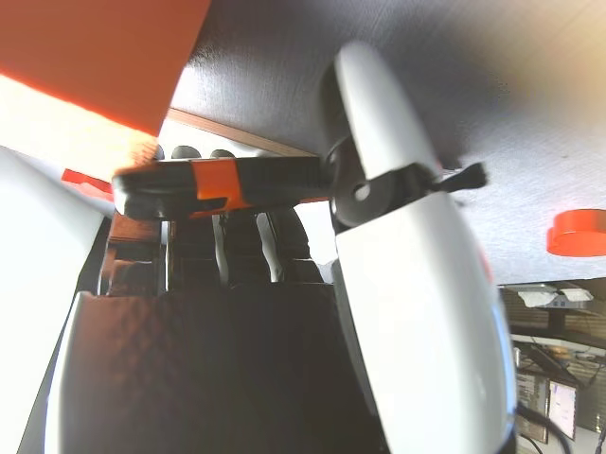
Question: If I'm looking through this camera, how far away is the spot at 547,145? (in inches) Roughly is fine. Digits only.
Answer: 5

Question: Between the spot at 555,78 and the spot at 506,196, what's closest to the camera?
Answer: spot at 555,78

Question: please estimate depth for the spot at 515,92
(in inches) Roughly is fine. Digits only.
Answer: 4

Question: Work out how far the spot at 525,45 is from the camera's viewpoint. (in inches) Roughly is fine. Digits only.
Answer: 4

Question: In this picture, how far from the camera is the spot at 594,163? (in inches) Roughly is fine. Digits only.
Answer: 5

